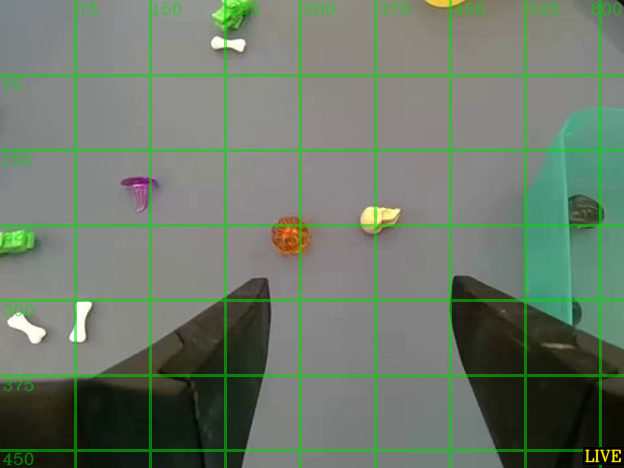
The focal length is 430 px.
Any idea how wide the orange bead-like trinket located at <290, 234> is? 2.3cm
